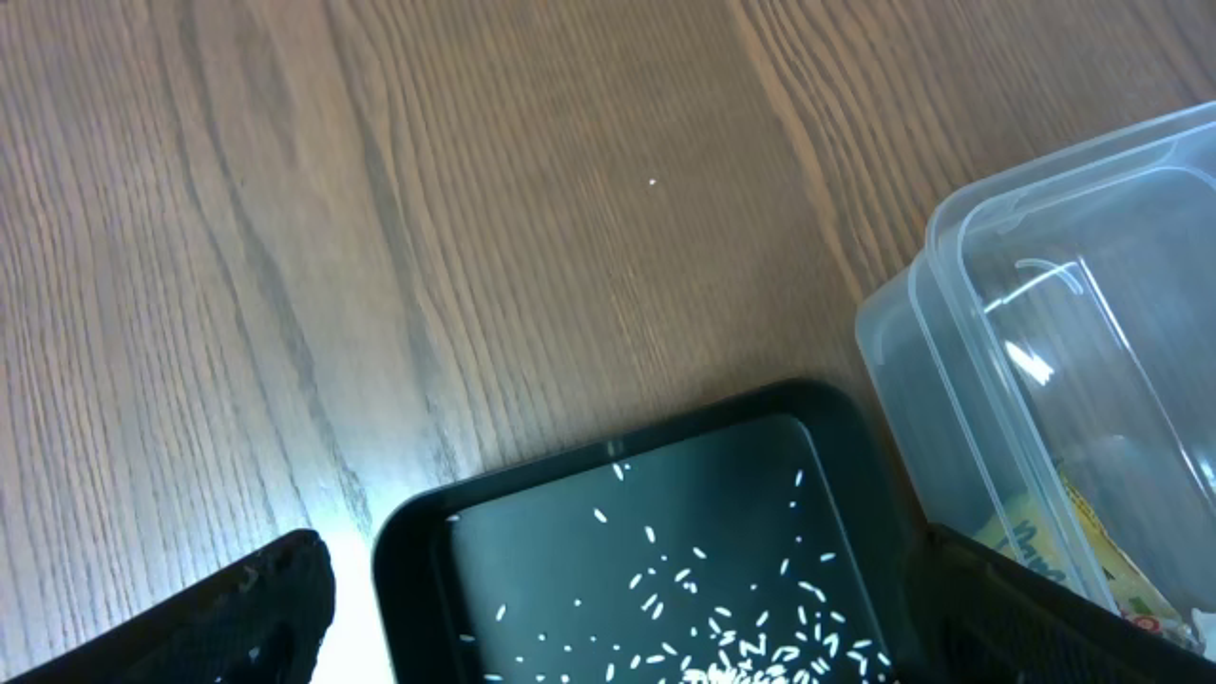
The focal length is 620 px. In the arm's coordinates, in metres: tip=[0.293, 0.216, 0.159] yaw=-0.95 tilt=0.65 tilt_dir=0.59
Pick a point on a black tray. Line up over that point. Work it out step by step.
Black tray: pixel (569, 504)
Going straight down, the gripper lands at: (599, 502)
Gap right in the picture ≈ -0.014 m
Gap up in the picture ≈ 0.000 m
Picture right, in the arm's axes = (cos(yaw), sin(yaw)) = (cos(-0.95), sin(-0.95)) = (0.582, -0.813)
Picture up, in the arm's axes = (-sin(yaw), cos(yaw)) = (0.813, 0.582)
Move = gap right × picture right + gap up × picture up = -0.014 × (0.582, -0.813) + 0.000 × (0.813, 0.582) = (-0.008, 0.011) m
Goal = tip + move = (0.293, 0.216) + (-0.008, 0.011) = (0.285, 0.227) m
Length of the move = √((-0.008)² + 0.011²) = 0.014 m
Lined up already (within 0.02 m)? 0.014 < 0.02, so yes
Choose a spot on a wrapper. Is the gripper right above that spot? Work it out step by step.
Wrapper: pixel (1064, 542)
Going straight down, the gripper lands at: (599, 502)
Gap right in the picture ≈ 0.126 m
Gap up in the picture ≈ -0.005 m
Picture right, in the arm's axes = (cos(yaw), sin(yaw)) = (cos(-0.95), sin(-0.95)) = (0.582, -0.813)
Picture up, in the arm's axes = (-sin(yaw), cos(yaw)) = (0.813, 0.582)
Move = gap right × picture right + gap up × picture up = 0.126 × (0.582, -0.813) + (-0.005) × (0.813, 0.582) = (0.069, -0.105) m
Goal = tip + move = (0.293, 0.216) + (0.069, -0.105) = (0.362, 0.111) m
Length of the move = √(0.069² + (-0.105)²) = 0.126 m
Lined up (within 0.02 m)? 0.126 ≥ 0.02, so no
